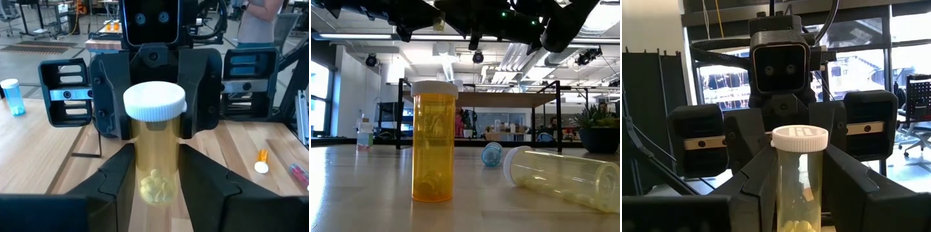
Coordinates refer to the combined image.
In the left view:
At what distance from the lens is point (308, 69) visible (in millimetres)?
582

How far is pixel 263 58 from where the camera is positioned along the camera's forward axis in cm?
15.8

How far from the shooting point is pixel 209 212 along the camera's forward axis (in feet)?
0.236

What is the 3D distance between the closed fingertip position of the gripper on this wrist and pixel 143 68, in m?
0.080

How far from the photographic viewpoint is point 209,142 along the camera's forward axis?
567mm

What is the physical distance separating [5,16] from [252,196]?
614.7 centimetres

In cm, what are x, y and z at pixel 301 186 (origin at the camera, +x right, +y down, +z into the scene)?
(30.8, 14.7, 45.2)

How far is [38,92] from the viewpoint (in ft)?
8.828

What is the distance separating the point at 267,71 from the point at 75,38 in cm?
539.1

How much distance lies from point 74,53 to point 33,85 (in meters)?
1.365

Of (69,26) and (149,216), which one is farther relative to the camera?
(69,26)

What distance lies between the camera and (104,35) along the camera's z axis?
175.0cm

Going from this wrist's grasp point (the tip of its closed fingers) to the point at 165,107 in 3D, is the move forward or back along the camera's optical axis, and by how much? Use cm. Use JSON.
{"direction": "back", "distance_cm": 2.8}

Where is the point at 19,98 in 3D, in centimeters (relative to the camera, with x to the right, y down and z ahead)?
(-24.2, -3.2, 35.6)

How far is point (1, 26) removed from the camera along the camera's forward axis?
16.156ft

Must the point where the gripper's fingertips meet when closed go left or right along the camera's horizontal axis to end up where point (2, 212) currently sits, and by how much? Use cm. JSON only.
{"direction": "left", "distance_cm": 2.8}

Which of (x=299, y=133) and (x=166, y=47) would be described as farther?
(x=299, y=133)

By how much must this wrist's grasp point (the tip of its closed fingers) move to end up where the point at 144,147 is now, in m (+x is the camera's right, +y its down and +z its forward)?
(-0.008, -0.006, -0.017)

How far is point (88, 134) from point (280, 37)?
3.020 m

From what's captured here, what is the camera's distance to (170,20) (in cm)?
17.1

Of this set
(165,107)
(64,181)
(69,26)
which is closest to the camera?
(165,107)

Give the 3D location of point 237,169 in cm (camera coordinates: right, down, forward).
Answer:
(18.8, 12.2, 48.3)

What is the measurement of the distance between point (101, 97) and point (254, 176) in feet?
1.429

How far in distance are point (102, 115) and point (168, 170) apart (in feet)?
0.240

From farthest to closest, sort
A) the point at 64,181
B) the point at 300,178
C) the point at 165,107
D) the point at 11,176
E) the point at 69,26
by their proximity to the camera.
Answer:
the point at 69,26, the point at 300,178, the point at 64,181, the point at 11,176, the point at 165,107

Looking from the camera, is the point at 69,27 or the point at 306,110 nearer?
the point at 306,110

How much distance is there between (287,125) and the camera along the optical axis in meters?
0.657
